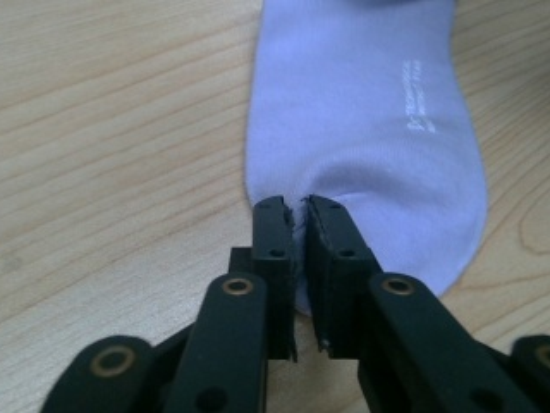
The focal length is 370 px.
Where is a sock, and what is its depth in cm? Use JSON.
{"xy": [363, 140], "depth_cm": 11.6}
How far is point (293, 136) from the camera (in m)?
0.119
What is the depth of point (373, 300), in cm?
6.8
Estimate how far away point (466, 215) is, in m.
0.104
